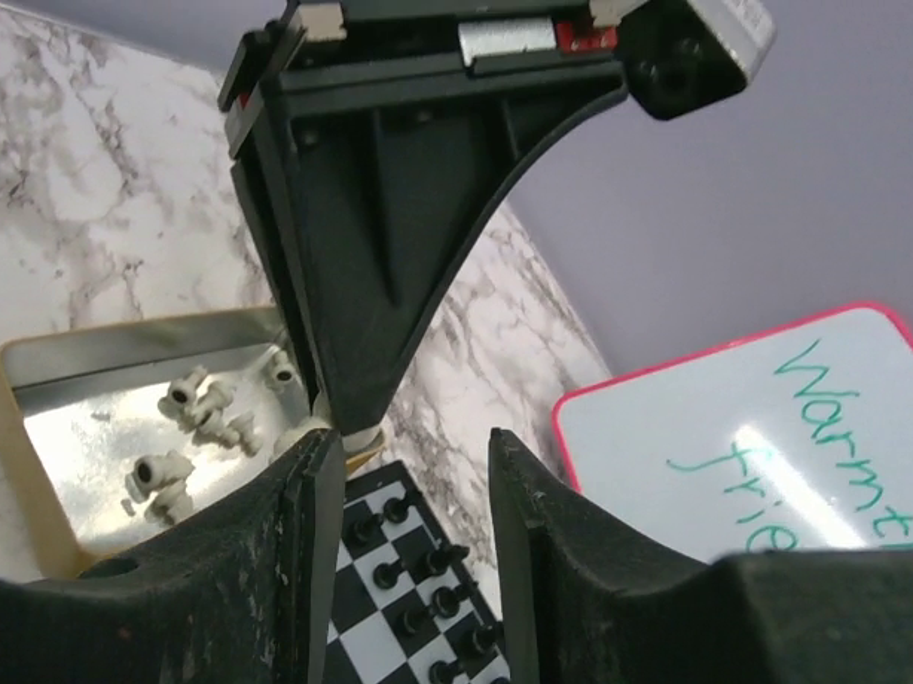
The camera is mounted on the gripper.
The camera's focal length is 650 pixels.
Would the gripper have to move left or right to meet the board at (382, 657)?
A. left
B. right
A
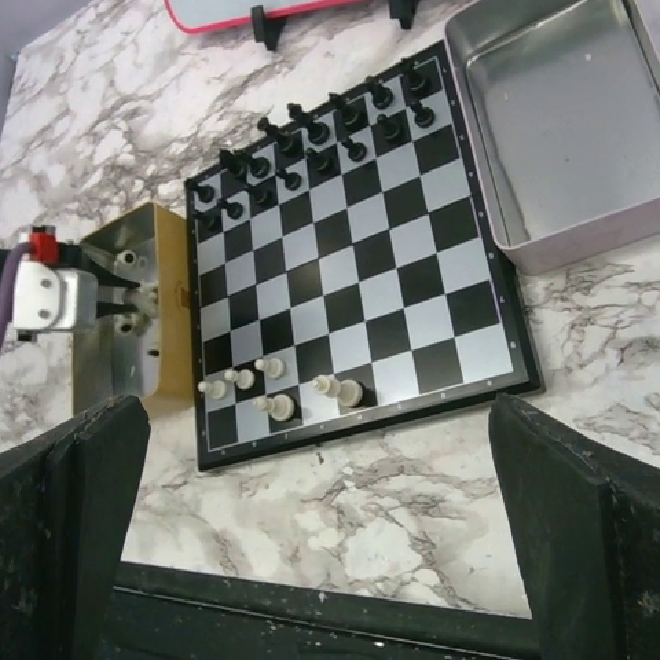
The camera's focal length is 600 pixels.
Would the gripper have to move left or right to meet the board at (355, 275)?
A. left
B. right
B
